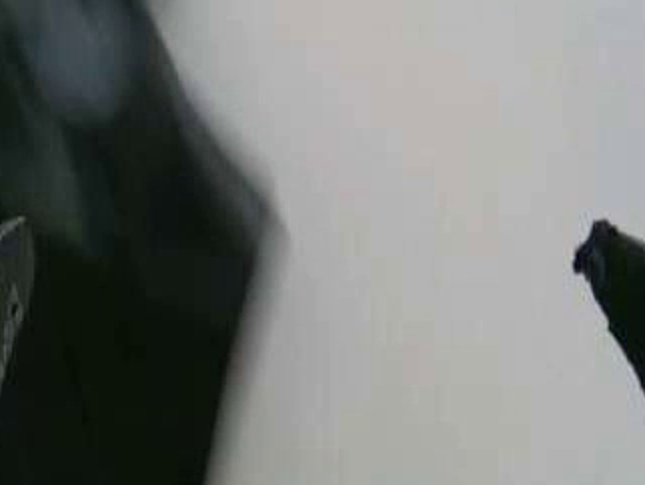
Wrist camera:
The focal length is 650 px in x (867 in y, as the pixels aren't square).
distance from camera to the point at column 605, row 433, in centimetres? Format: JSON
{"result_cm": 50.7}

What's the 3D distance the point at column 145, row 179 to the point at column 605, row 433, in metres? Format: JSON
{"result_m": 0.361}

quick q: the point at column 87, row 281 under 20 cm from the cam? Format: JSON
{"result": false}

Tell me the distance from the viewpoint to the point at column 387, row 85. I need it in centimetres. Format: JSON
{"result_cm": 44.5}

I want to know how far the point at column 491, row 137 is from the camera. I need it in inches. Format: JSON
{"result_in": 18.2}

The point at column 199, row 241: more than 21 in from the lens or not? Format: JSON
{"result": false}

